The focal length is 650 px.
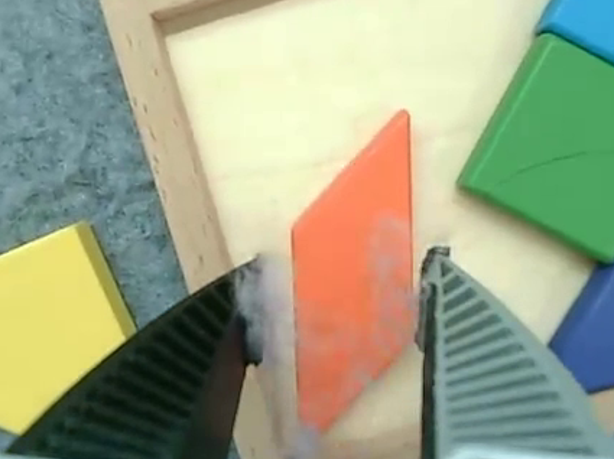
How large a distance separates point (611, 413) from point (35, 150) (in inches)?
5.26

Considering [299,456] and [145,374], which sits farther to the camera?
[299,456]

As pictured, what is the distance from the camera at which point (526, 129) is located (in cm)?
12.9

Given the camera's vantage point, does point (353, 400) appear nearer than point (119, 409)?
No

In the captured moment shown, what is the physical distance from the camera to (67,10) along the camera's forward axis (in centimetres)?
13.8

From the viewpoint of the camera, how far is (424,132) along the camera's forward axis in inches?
5.33

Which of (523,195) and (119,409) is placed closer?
(119,409)

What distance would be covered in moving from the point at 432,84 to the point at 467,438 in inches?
2.96

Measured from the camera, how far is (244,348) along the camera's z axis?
12.4 centimetres

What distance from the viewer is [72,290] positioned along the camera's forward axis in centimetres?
13.8

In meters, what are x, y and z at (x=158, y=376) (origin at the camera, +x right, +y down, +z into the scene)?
(-0.022, 0.022, 0.099)

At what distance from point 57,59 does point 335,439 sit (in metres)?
0.102

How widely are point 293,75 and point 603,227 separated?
69mm

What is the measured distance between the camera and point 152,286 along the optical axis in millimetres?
146

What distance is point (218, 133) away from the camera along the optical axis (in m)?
0.137

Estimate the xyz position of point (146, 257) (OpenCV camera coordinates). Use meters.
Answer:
(-0.036, 0.006, 0.145)

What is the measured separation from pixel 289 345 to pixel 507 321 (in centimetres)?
4.3

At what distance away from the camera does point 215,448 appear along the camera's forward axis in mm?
105

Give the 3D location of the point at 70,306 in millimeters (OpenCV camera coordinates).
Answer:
(-50, 16, 138)

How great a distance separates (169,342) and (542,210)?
7.7 cm

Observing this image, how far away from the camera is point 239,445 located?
0.142m
